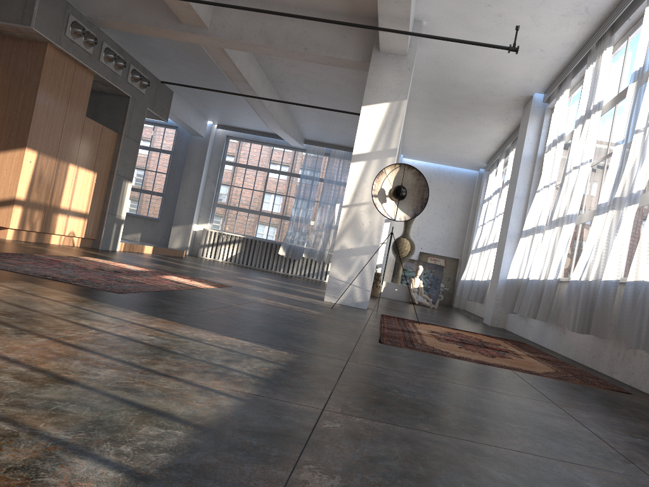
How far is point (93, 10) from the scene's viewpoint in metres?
8.14

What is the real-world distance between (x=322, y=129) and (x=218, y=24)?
22.7ft

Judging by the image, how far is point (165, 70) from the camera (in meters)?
12.2

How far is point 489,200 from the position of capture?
1380cm

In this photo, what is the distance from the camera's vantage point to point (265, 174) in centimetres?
1675

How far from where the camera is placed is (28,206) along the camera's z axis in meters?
7.81

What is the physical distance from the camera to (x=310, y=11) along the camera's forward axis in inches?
311

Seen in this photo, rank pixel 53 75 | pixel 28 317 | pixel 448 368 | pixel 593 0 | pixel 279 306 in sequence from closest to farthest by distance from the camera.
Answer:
pixel 28 317, pixel 448 368, pixel 279 306, pixel 593 0, pixel 53 75

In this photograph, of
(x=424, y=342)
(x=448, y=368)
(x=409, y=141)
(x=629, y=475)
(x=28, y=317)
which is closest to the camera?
(x=629, y=475)

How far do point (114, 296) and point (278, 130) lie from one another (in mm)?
10476

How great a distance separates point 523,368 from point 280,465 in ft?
10.6

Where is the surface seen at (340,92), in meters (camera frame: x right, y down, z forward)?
(-0.16, -3.31, 11.40)

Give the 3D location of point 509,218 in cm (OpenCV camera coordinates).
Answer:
(273, -63, 950)

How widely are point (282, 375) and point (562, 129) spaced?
7.01 meters

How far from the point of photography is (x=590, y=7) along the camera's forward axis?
647 centimetres

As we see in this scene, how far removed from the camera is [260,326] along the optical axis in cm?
373

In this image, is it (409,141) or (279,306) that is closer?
(279,306)

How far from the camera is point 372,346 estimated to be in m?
3.80

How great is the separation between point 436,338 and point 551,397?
211cm

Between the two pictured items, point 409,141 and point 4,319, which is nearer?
point 4,319

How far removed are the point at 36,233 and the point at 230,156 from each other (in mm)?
9128

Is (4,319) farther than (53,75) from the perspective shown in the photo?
No

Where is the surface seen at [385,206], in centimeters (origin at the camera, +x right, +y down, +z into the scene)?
(46, -62, 709)
